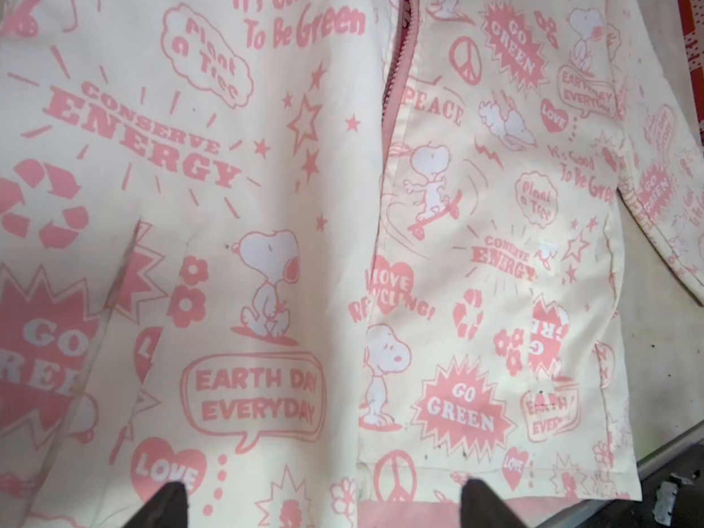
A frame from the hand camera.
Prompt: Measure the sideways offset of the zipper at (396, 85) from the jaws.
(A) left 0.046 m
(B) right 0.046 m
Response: B

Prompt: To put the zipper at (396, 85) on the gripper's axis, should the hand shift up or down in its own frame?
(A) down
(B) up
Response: B

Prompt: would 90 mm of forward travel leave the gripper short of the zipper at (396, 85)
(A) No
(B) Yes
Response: B

